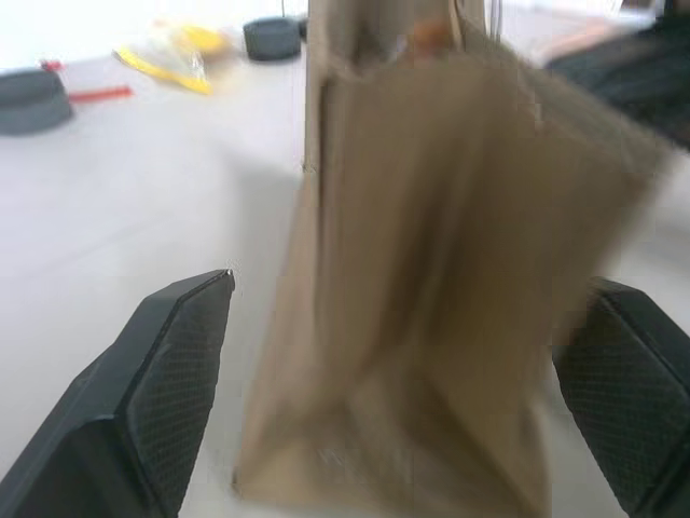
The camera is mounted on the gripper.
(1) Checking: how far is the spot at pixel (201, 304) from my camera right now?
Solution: The spot at pixel (201, 304) sits about 80 mm away.
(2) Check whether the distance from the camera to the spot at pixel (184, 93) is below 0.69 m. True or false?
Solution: true
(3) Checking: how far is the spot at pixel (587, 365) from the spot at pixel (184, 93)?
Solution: I get 450 mm.
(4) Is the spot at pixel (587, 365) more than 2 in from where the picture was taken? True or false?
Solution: true
